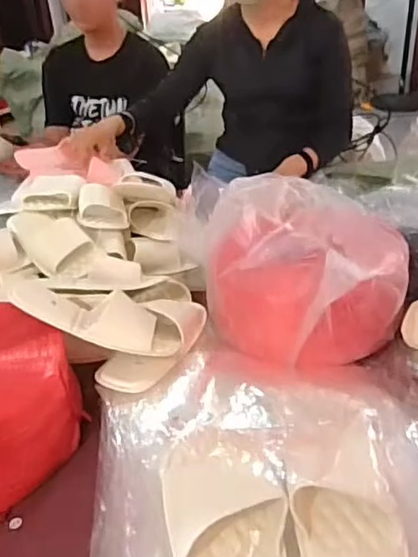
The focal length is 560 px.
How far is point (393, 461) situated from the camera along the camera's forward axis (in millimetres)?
587

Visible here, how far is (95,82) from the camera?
6.344 ft

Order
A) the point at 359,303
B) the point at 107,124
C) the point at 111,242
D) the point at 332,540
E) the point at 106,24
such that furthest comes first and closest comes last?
the point at 106,24 > the point at 107,124 > the point at 111,242 > the point at 359,303 > the point at 332,540

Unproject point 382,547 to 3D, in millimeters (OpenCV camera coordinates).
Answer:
(160, 248, 513)

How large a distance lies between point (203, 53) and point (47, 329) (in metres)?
1.11

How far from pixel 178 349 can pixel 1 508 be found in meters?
0.29

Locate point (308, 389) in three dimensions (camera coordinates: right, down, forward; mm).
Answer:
(127, 141, 713)

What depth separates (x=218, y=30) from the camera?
1513 millimetres

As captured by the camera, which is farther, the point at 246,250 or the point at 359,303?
the point at 246,250

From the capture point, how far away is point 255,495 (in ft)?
1.75

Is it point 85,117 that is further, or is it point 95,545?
point 85,117

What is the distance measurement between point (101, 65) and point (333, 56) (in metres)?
0.83

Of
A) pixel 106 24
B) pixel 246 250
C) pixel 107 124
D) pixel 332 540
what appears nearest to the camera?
pixel 332 540

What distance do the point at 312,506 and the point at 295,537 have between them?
3.6cm

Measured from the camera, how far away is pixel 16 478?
0.64 m

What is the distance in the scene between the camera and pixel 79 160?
4.164ft

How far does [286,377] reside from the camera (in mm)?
754

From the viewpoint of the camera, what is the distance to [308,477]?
53.8 centimetres

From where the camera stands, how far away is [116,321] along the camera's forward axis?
76.6 centimetres

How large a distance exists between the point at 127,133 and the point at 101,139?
121 mm

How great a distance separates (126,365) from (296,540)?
0.32m

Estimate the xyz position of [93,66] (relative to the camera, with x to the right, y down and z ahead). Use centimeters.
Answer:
(-38.6, -71.0, 190.5)

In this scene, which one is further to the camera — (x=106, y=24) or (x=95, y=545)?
(x=106, y=24)
